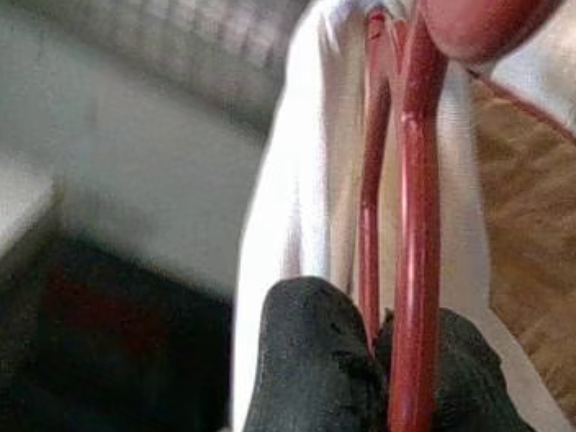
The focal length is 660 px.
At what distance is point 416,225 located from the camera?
0.213ft

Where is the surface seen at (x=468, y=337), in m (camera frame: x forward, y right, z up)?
(0.079, 0.022, -0.015)

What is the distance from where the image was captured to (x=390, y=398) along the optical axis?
6.4cm

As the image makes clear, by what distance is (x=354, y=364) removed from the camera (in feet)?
0.226

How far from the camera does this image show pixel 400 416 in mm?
62

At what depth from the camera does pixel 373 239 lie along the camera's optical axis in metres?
0.134

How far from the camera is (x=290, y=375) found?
6.8 centimetres

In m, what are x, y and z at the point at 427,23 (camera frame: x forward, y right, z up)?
(0.063, 0.013, 0.018)

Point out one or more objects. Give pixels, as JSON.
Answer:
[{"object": "red hanger", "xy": [418, 215]}]

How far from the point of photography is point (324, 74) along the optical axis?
0.463 feet

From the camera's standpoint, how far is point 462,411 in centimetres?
6.4

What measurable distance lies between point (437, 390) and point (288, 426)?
1.7cm

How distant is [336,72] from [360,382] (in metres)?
0.090
